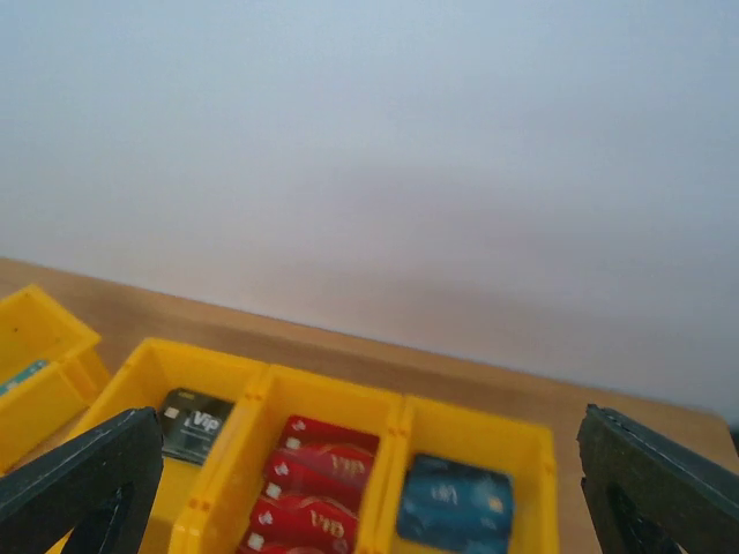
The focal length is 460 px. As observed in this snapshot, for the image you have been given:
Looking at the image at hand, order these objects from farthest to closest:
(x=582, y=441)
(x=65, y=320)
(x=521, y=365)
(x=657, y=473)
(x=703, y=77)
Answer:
(x=521, y=365) → (x=65, y=320) → (x=703, y=77) → (x=582, y=441) → (x=657, y=473)

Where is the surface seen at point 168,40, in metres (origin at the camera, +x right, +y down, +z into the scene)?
(-0.149, -0.175, 0.338)

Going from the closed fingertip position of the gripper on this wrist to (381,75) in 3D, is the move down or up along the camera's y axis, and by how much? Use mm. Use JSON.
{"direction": "up", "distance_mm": 173}

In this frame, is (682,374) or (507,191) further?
(682,374)

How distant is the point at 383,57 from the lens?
31.0 centimetres

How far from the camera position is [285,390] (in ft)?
1.31

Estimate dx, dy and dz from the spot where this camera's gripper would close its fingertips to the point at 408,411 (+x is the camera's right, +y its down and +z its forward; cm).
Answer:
(3.3, 7.8, 27.2)

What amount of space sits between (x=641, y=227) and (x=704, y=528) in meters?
0.34

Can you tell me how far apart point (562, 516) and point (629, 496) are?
1.210 ft

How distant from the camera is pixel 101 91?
1.255 feet

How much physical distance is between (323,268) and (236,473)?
0.21 meters

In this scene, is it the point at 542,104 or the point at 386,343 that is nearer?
the point at 542,104

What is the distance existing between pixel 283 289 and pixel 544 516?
323mm

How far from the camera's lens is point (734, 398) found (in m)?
0.44

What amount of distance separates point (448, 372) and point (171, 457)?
28.3 cm

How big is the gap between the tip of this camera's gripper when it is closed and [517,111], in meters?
0.28

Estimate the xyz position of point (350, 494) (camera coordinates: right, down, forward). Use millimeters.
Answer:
(-13, 183, 375)

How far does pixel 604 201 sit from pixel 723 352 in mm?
204

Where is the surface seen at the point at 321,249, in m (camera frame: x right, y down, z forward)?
(-0.044, -0.023, 0.446)

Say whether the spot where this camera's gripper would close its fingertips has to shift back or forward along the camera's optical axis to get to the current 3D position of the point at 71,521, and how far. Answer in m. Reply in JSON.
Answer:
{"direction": "back", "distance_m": 0.027}

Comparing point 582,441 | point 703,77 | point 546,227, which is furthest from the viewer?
point 546,227

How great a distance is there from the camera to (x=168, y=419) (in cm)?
41.6

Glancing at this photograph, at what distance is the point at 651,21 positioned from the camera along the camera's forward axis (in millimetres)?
261

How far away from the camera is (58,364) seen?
38.8cm

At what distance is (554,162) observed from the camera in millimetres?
330

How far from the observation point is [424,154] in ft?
1.15

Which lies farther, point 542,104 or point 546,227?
point 546,227
